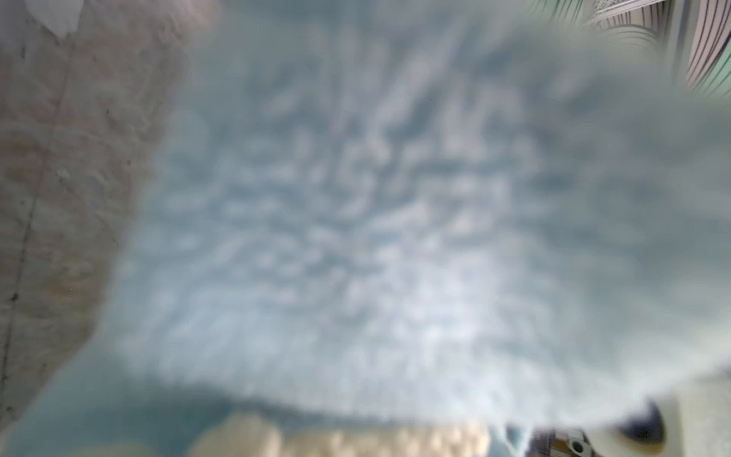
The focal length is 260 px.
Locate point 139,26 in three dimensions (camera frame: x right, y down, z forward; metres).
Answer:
(-0.105, -0.093, 0.122)

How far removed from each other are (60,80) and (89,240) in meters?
0.06

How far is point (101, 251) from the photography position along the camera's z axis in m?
0.11

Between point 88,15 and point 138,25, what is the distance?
0.02 meters

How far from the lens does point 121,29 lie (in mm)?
116

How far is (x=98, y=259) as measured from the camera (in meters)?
0.11

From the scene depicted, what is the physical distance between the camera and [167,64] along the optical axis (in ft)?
0.43

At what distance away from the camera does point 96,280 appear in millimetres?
109

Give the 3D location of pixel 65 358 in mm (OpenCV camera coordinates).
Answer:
(-117, 45, 101)

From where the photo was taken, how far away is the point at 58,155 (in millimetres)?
100

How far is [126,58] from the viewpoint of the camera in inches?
4.65

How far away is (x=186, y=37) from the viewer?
14.0 centimetres

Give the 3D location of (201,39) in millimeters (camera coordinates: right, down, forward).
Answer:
(-91, -105, 147)

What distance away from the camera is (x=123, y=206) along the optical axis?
0.12m
